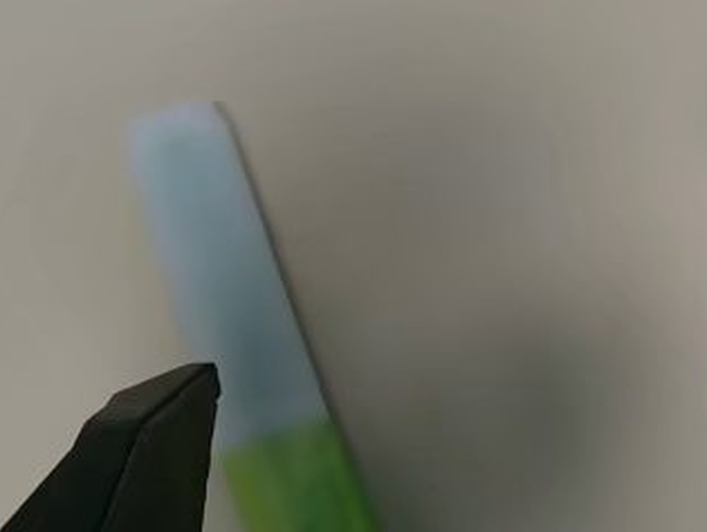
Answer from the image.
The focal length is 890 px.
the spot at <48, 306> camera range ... 20.6 centimetres
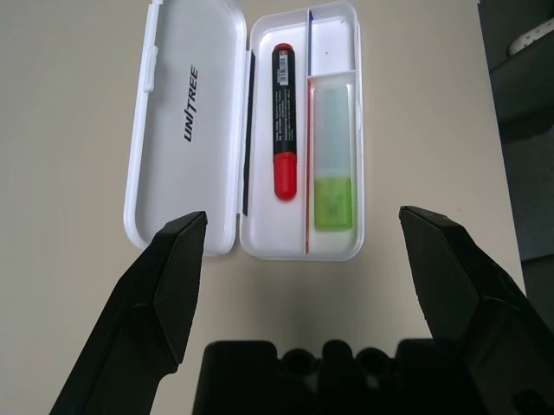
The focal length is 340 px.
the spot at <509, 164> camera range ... 88.0 centimetres
